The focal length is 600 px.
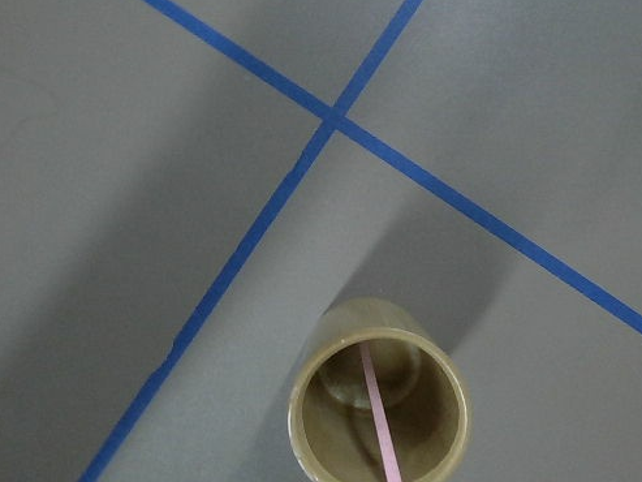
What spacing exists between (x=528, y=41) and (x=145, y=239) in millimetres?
283

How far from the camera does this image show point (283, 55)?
15.55 inches

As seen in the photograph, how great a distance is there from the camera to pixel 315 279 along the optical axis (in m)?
0.398

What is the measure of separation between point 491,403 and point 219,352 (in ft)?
0.600

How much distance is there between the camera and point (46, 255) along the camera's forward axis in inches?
15.94

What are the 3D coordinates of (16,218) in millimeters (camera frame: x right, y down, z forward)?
(-200, -15, 405)

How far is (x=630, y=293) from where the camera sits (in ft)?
1.277

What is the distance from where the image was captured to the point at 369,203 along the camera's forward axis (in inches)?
15.55

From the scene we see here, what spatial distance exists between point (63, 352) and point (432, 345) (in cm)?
26.0

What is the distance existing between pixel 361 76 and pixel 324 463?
24.0 centimetres

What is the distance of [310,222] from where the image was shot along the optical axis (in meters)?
0.397

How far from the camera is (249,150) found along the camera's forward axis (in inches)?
15.65

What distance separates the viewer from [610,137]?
0.387 metres

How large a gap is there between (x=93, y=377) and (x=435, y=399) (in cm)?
22.5

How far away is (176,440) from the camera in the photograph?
1.328 feet

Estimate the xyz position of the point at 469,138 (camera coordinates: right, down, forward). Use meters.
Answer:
(0.098, -0.067, 0.391)

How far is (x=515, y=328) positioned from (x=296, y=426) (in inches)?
7.32

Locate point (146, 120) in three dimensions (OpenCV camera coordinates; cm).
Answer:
(-11.4, -7.9, 40.0)
